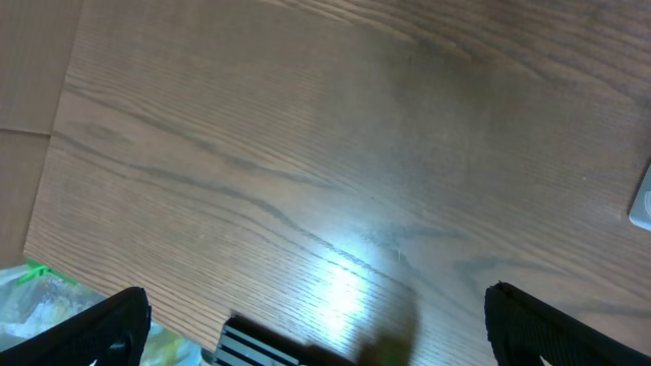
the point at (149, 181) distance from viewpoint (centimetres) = 45
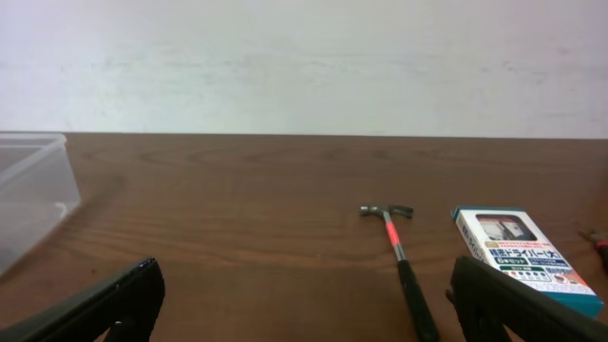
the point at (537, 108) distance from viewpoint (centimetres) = 57
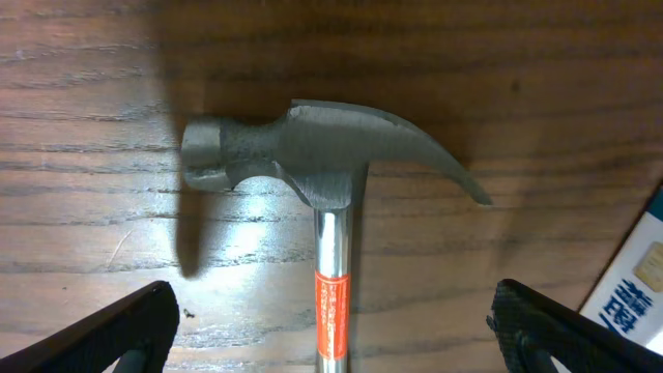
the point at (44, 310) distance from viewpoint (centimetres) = 11
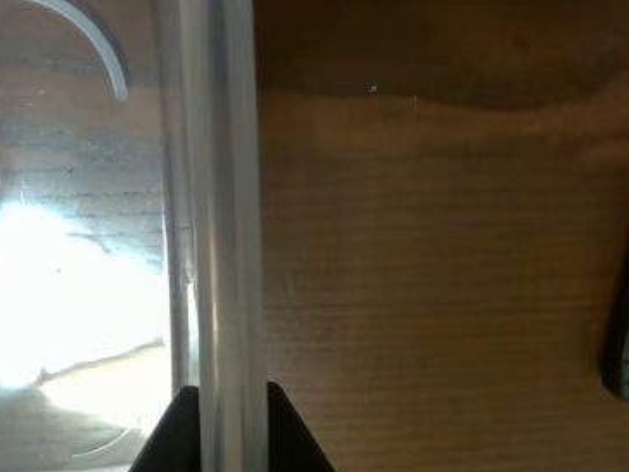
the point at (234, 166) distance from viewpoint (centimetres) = 15
